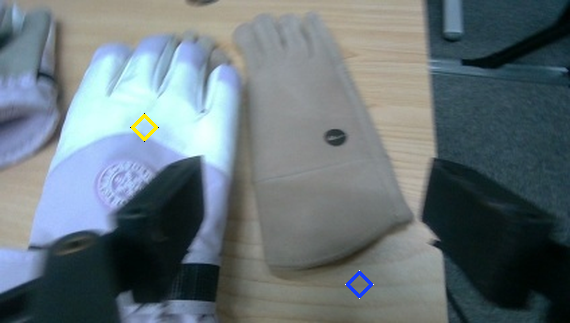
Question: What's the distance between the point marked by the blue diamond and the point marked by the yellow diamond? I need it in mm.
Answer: 147

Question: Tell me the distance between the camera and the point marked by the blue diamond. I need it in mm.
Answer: 153

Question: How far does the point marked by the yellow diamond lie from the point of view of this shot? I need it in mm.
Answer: 167

